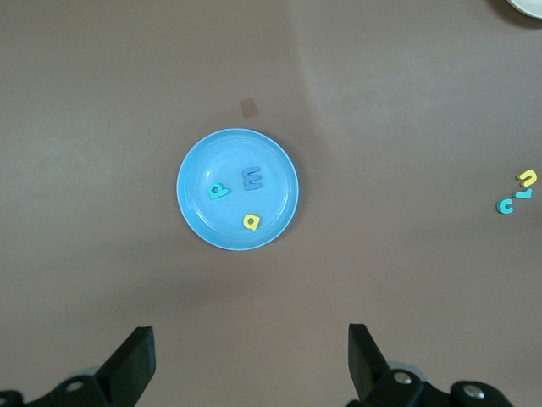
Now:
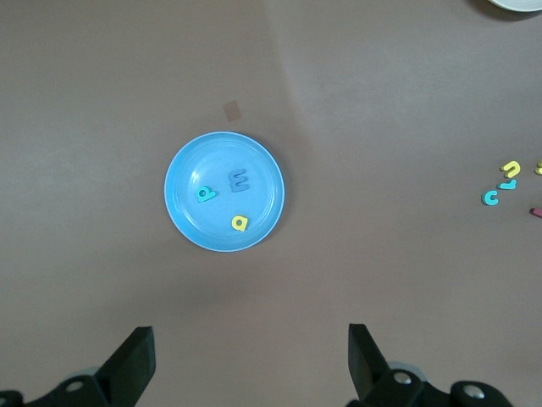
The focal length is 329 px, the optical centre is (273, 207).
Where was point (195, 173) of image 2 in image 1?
[208, 169]
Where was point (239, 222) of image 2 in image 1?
[251, 221]
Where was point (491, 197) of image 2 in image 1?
[506, 206]
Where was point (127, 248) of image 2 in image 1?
[136, 242]
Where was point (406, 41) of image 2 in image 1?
[427, 45]
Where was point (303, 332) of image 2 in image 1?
[310, 335]
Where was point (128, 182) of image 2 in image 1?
[139, 176]
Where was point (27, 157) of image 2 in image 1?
[38, 146]
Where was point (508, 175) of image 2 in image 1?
[524, 183]
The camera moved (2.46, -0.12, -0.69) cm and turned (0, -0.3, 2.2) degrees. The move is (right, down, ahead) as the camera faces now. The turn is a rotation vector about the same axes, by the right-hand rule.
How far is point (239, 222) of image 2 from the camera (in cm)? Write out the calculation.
Match in image 1: (251, 221)
Lens distortion: small
Without the rotation = (251, 221) rotated by (0, 0.3, -2.2) degrees = (253, 222)
Parallax in x = 253 − 239 = 14 px
Pixels from centre = 253 − 273 = -20 px
Depth = (focal length × move right − pixels from centre × move ahead) ÷ parallax = (329 × 2.46 − (-20) × (-0.69)) ÷ 14 = (809.34 − 13.8) ÷ 14 = 795.54 ÷ 14 = 56.8 cm
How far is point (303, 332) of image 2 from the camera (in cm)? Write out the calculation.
Match in image 1: (310, 335)
Lens distortion: small
Without the rotation = (310, 335) rotated by (0, 0.3, -2.2) degrees = (317, 334)
Parallax in x = 317 − 303 = 14 px
Pixels from centre = 317 − 273 = 44 px
Depth = (focal length × move right − pixels from centre × move ahead) ÷ parallax = (329 × 2.46 − 44 × (-0.69)) ÷ 14 = (809.34 − (-30.36)) ÷ 14 = 839.7 ÷ 14 = 60.0 cm
